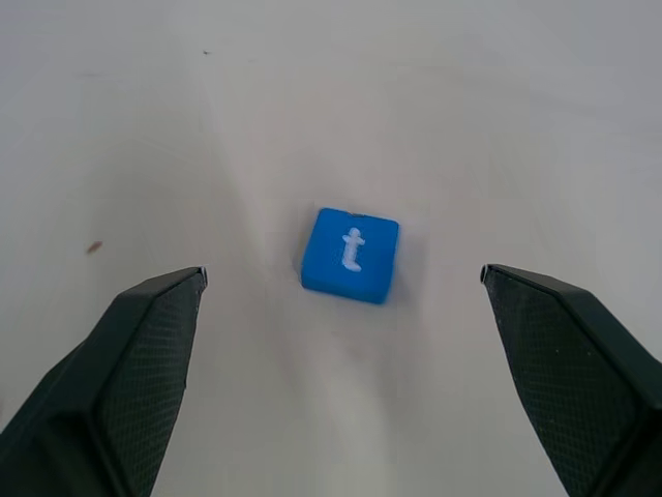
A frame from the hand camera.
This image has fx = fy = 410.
> Please work out how wide the blue block is. (in cm) No need to be exact.
3
> Estimate depth: the blue block. (in cm) No need to be exact.
15
